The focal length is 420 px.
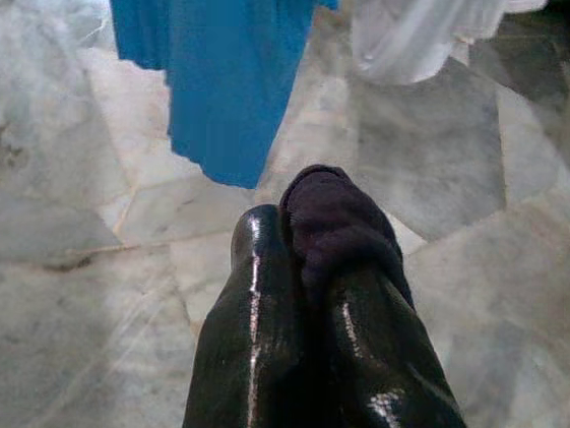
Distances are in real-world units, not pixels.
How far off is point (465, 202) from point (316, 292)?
83.7 cm

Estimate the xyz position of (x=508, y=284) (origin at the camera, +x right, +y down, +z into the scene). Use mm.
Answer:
(412, 129, 770)

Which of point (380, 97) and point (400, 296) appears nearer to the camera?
point (400, 296)

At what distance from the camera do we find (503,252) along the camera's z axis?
793 millimetres

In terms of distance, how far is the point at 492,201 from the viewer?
82.8 centimetres

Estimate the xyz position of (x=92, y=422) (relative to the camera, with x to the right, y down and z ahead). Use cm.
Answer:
(-28.6, 31.0, 60.9)

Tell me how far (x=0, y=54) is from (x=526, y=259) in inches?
45.79

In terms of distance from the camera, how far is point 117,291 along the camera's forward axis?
0.685 meters

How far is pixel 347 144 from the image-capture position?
0.841 meters

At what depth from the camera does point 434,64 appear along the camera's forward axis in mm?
701

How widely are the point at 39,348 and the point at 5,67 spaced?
0.601 m

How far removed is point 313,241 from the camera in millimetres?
70

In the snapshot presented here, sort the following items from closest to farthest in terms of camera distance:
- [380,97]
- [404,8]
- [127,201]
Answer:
[404,8], [127,201], [380,97]

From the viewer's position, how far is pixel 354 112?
87.6cm

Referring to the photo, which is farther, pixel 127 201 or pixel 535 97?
pixel 535 97

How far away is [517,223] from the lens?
81.9 cm

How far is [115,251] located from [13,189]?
23.4 centimetres

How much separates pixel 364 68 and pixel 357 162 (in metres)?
0.184

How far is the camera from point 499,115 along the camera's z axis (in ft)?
2.979

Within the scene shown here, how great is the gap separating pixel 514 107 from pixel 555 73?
161 mm

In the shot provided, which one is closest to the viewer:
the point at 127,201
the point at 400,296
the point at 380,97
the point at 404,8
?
the point at 400,296

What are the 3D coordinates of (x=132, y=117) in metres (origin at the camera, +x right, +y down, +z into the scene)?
(-0.310, -0.196, 0.824)

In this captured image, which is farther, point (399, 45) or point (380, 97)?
point (380, 97)
